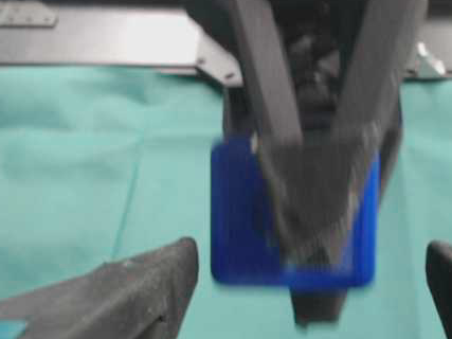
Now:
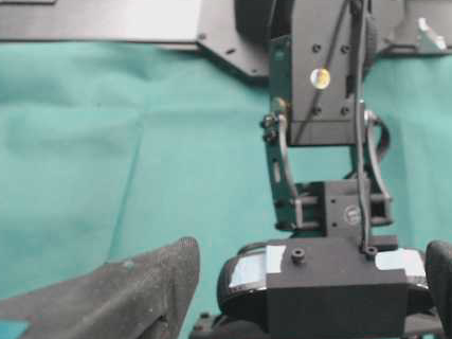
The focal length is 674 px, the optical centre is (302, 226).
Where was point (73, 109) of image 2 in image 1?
[72, 134]
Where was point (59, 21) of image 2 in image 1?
[59, 45]
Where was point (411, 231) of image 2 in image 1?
[410, 255]
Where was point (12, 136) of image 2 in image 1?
[10, 161]
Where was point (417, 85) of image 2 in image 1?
[417, 110]
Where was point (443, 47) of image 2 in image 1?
[442, 71]
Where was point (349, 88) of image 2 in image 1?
moved
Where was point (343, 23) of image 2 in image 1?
moved
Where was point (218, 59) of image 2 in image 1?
[217, 84]
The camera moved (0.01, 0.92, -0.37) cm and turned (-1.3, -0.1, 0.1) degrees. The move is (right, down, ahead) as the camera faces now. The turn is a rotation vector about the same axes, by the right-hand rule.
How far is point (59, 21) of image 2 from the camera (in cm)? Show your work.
In image 1: (59, 45)
Lens distortion: small
With the camera's turn undone = (59, 45) rotated by (1.3, 0.1, -0.1) degrees = (58, 29)
Disparity in y = 29 − 21 = 8 px, too small to triangulate
Depth by eye ≈ 72.9 cm
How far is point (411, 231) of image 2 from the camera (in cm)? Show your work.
In image 1: (410, 255)
Lens distortion: small
With the camera's turn undone = (410, 255) rotated by (1.3, 0.1, -0.1) degrees = (411, 240)
Disparity in y = 240 − 231 = 9 px, too small to triangulate
Depth by eye ≈ 53.8 cm
